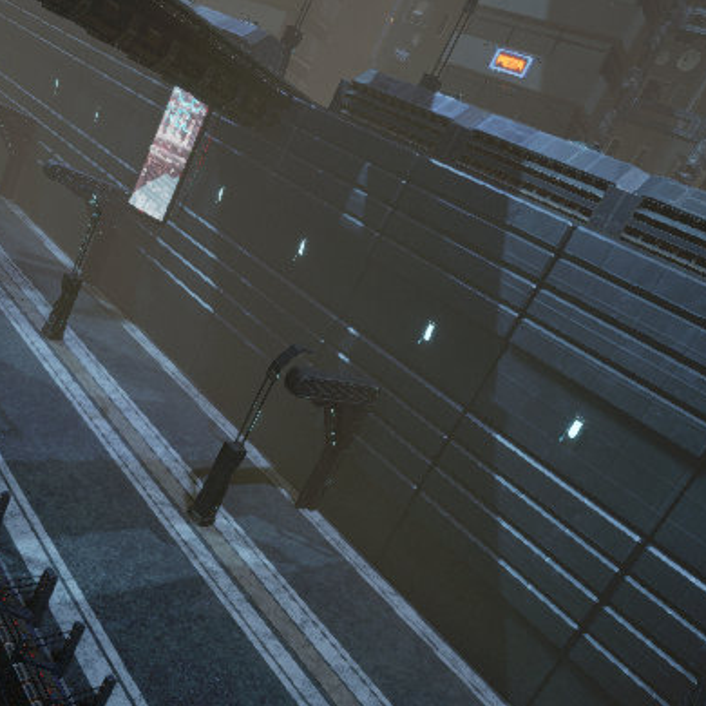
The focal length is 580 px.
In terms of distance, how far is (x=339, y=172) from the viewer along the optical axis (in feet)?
69.8

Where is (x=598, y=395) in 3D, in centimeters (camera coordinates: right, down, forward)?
(637, 113, 1433)

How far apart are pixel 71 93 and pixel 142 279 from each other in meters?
14.1

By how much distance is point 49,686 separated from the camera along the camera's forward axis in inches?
375

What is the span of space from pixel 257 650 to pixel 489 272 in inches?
459

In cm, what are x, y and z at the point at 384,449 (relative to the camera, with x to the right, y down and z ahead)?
(108, 315, 1825)

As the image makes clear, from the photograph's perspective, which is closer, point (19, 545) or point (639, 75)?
point (19, 545)

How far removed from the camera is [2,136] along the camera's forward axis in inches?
1434

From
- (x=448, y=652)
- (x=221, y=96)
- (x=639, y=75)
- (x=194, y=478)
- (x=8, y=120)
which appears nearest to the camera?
(x=448, y=652)

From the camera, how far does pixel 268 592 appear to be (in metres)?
14.7

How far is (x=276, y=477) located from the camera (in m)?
20.7

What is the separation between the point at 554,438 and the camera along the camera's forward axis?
1506 cm

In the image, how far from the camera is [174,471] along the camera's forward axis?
59.4 feet

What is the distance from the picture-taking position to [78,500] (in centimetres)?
1488

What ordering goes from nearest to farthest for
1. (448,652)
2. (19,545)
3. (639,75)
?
(19,545), (448,652), (639,75)

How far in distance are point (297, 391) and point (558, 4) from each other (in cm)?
2345

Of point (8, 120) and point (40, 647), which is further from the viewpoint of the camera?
point (8, 120)

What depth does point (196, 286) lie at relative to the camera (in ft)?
83.8

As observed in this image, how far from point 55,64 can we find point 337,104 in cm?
2324

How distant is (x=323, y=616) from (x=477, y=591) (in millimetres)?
4435

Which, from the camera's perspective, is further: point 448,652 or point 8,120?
point 8,120

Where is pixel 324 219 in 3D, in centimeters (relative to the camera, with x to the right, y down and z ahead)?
(-87, -464, 2138)

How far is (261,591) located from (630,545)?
9.32 metres
